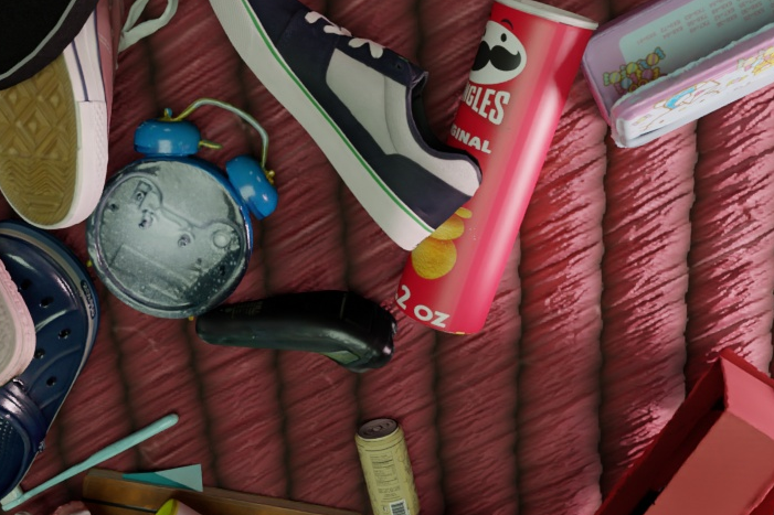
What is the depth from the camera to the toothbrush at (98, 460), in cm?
83.5
